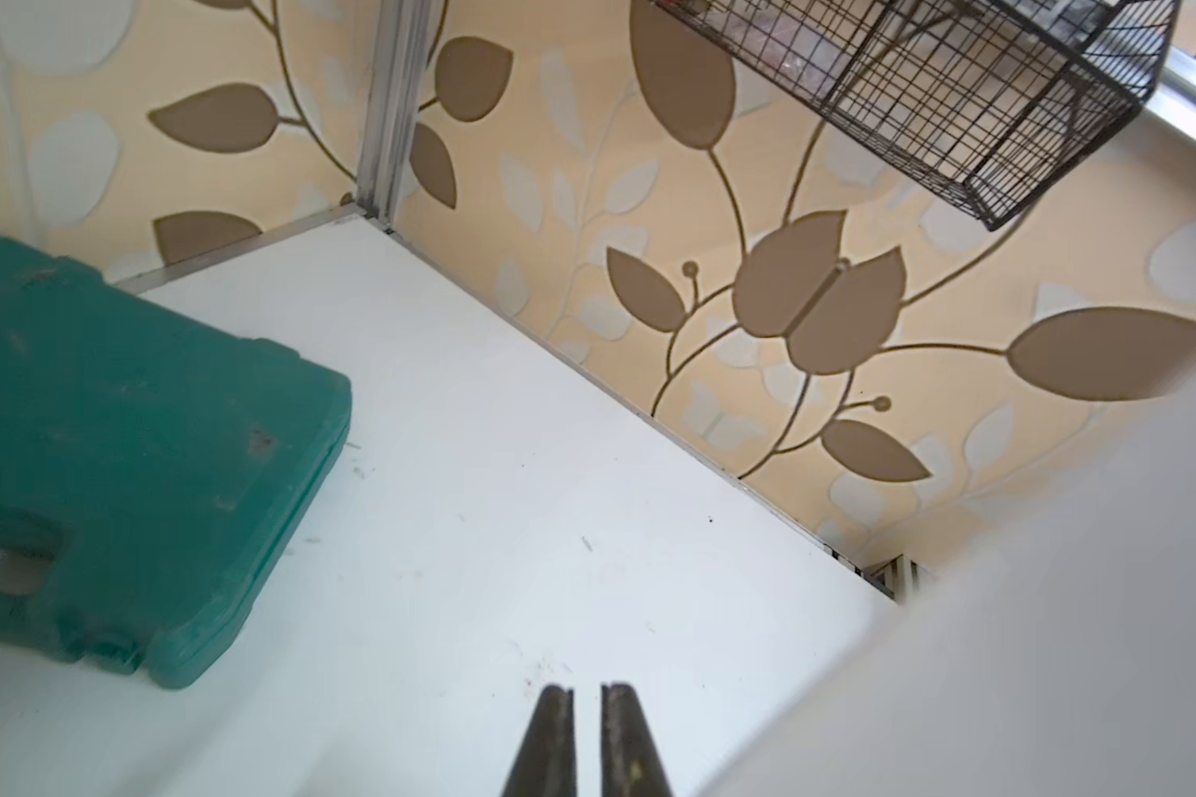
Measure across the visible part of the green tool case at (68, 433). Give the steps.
True size ~ 19.6 cm
Endpoints: (10, 642), (109, 286)
Size in the image = sqrt((109 - 10)**2 + (642 - 286)**2) = 370 px
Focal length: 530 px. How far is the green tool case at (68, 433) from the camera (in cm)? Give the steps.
Depth = focal length * true size / size in the image = 530 * 19.6 / 370 = 28.1 cm
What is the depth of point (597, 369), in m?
0.651
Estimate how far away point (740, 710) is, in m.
0.394
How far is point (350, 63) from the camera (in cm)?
50.9
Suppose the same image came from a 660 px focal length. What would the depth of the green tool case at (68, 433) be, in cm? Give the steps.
Depth = focal length * true size / size in the image = 660 * 19.6 / 370 = 35.0 cm
